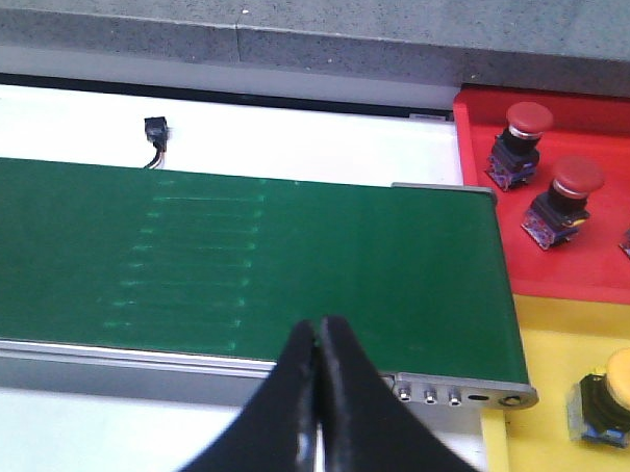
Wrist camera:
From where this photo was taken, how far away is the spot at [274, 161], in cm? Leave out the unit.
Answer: 50.2
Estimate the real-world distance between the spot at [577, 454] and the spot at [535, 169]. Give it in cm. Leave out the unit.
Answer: 26.4
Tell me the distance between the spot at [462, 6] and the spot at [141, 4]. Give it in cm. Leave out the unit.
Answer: 31.7
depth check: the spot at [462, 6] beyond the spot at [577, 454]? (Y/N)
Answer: Y
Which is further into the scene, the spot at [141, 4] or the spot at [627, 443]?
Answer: spot at [141, 4]
